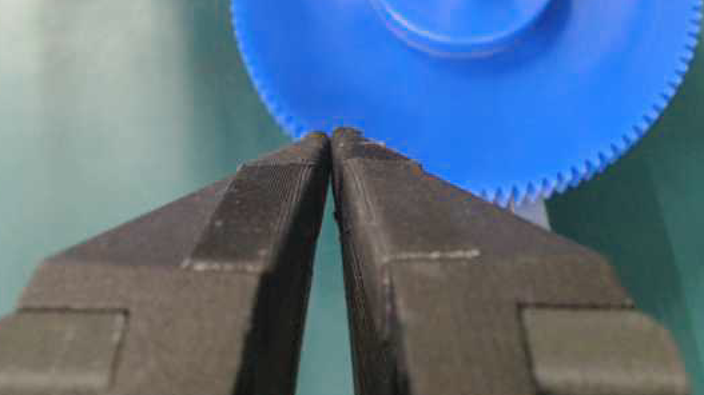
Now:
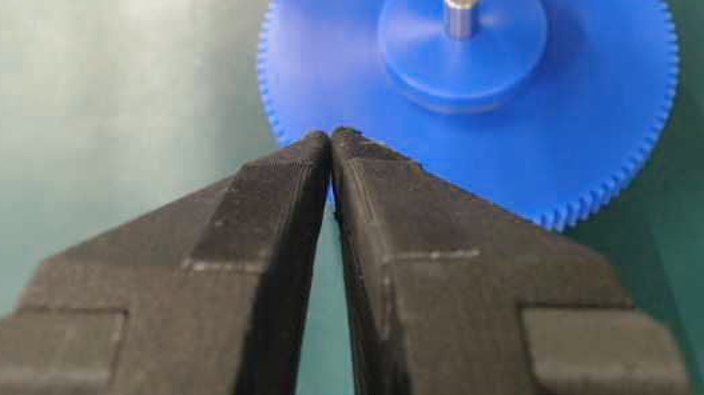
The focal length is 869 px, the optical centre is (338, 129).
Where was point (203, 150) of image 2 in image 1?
[167, 76]
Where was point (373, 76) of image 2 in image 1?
[360, 10]
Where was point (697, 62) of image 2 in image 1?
out of view
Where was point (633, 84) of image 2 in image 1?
[651, 31]
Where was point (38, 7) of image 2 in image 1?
out of view
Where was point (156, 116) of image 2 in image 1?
[115, 36]
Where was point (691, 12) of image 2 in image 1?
out of view
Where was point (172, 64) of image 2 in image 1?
out of view
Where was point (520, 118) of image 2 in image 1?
[523, 65]
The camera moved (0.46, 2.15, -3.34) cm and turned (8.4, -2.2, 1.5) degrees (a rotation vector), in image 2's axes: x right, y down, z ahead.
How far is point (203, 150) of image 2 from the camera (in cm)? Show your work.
Same point in image 1: (167, 76)
Lens distortion: small
Without the rotation = (167, 76) rotated by (-8.4, 2.2, -1.5) degrees = (201, 208)
Shift in y = 208 - 150 = 58 px
Pixels from centre = 208 - 129 = 79 px
Depth = (focal length * move down - pixels from centre * move ahead) / shift = (869 * 2.15 - 79 * (-3.34)) / 58 = (1868.35 - (-263.86)) / 58 = 2132.21 / 58 = 36.8 cm
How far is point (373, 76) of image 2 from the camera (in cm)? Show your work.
Same point in image 1: (360, 10)
Lens distortion: small
Without the rotation = (360, 10) rotated by (-8.4, 2.2, -1.5) degrees = (392, 137)
Shift in y = 137 - 76 = 61 px
Pixels from centre = 137 - 129 = 8 px
Depth = (focal length * move down - pixels from centre * move ahead) / shift = (869 * 2.15 - 8 * (-3.34)) / 61 = (1868.35 - (-26.72)) / 61 = 1895.07 / 61 = 31.1 cm
